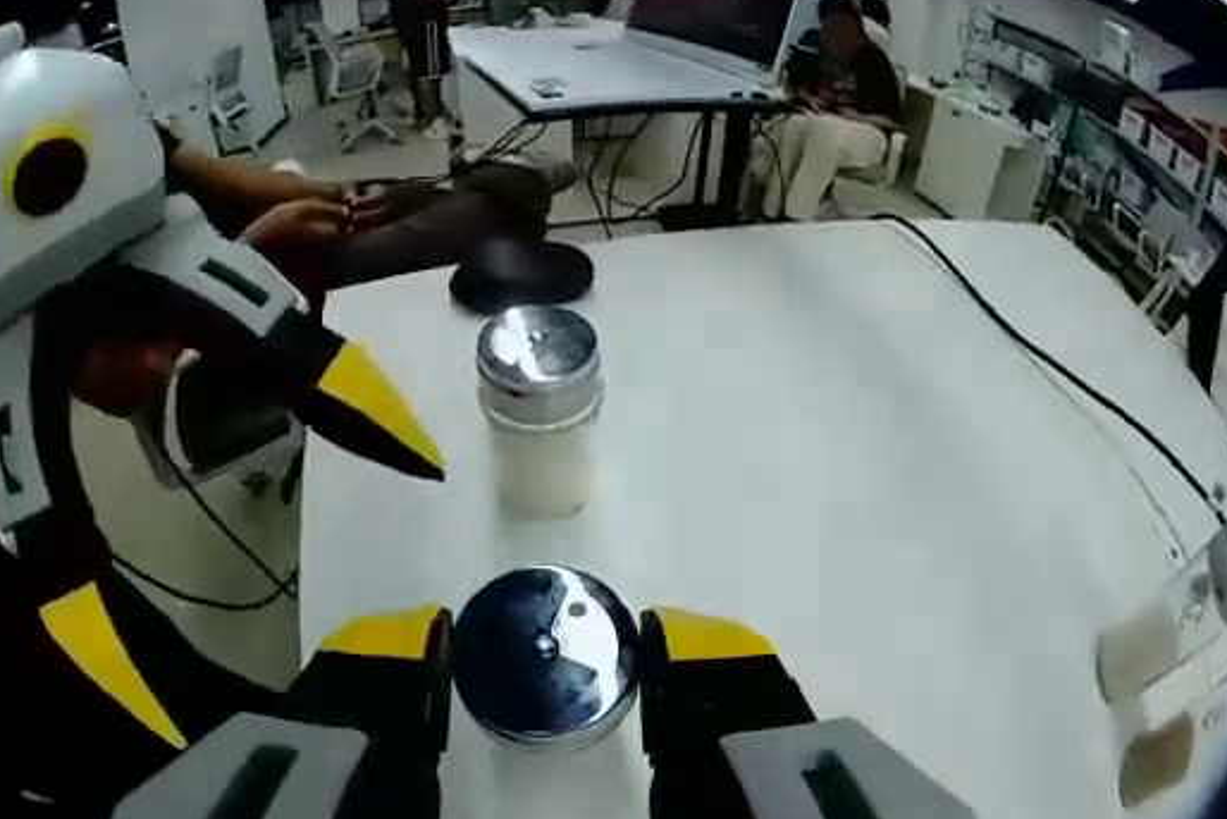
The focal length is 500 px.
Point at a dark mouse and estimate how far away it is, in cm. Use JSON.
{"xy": [521, 273], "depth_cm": 33.7}
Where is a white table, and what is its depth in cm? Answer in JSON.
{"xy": [862, 531], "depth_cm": 20.5}
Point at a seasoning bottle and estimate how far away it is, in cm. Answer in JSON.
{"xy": [545, 655], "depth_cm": 10.0}
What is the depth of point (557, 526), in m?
0.221
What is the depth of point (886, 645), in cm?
16.2
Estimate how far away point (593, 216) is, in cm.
200.6
